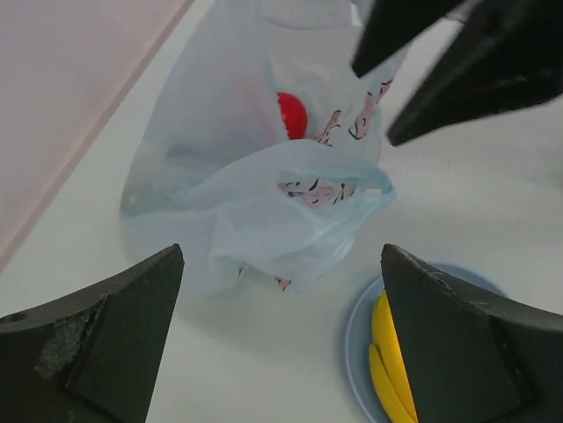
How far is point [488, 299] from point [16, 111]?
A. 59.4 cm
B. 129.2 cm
A
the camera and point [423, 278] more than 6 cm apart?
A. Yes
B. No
A
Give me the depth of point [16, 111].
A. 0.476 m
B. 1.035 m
A
